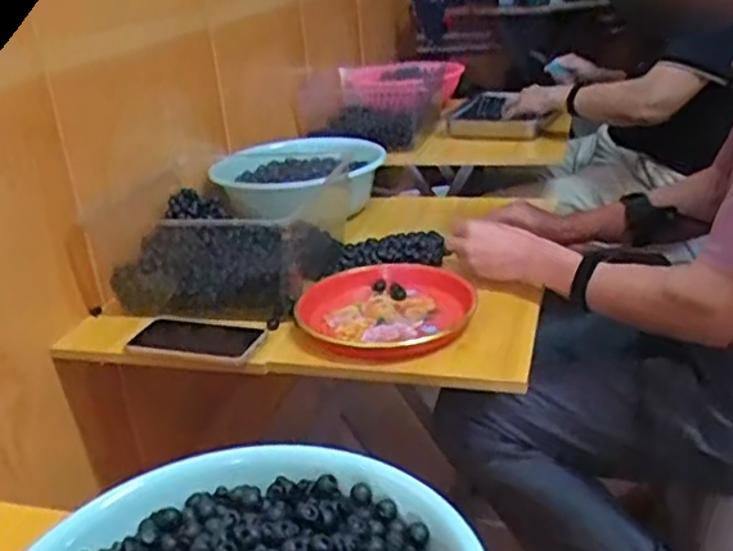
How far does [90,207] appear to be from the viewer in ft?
3.325

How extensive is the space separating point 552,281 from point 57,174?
0.652m

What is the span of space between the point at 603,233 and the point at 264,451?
75.2 cm

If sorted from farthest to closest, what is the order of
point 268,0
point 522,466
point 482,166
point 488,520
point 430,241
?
point 482,166 → point 268,0 → point 488,520 → point 430,241 → point 522,466

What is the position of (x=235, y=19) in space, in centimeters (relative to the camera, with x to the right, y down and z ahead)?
(-23.1, -45.2, 135.2)

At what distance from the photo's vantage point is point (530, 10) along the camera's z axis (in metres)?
1.798

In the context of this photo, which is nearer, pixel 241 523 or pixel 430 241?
pixel 241 523

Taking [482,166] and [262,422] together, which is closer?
[262,422]

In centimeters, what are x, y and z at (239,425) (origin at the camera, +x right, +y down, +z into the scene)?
(-19.0, 22.5, 114.5)

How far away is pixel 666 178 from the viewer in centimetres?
156.2

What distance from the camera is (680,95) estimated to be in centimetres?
138.0

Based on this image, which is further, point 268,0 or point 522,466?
point 268,0

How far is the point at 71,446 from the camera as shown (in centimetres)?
101.3

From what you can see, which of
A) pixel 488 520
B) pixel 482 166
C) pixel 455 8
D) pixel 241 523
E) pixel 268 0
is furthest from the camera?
pixel 455 8

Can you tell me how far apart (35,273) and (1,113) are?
19.4 centimetres

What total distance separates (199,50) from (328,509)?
3.117 feet

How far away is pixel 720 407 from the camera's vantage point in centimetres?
85.7

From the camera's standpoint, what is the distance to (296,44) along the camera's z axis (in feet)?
5.287

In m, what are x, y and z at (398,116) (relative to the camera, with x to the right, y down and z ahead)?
(0.072, -0.362, 1.739)

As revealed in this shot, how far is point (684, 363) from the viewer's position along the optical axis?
969 mm

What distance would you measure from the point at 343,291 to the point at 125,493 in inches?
19.79

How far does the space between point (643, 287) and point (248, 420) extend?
0.597 metres

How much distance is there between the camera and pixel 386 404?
1.304 m
